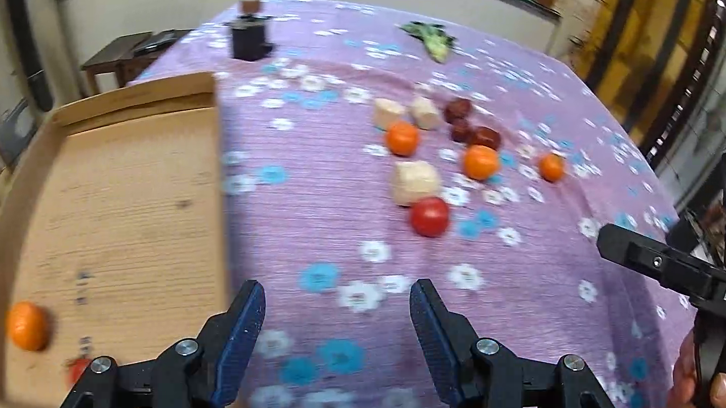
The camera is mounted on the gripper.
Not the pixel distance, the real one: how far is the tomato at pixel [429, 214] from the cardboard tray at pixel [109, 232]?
Approximately 23.8 cm.
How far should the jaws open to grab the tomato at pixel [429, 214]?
roughly 2.9 cm
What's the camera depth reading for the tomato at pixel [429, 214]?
It's about 21.8 cm away.
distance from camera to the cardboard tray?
The camera is 18.7 cm from the cardboard tray.
